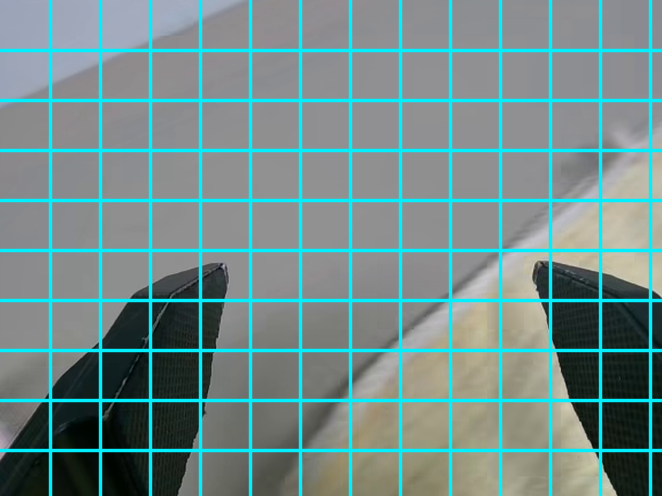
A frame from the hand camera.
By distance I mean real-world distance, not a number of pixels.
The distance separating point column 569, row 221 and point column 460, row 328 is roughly 8 cm.
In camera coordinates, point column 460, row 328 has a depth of 18 cm.
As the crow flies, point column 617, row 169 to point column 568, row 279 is 17 cm.
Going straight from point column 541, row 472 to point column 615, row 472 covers 7 cm.
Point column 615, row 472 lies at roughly 7 cm from the camera.
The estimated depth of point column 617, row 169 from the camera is 22 cm.
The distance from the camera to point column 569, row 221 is 20 cm.
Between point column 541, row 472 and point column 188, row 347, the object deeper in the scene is point column 541, row 472.
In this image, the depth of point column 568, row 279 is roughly 9 cm.
